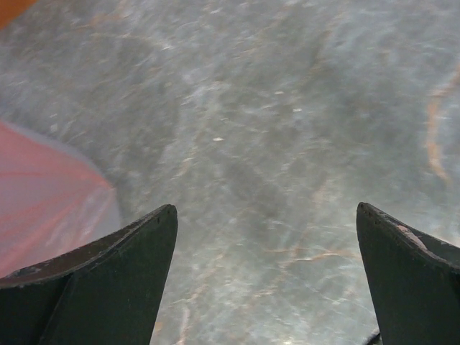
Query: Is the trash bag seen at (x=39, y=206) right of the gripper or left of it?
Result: left
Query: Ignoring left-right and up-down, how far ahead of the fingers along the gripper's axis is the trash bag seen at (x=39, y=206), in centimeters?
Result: ~8.5 cm
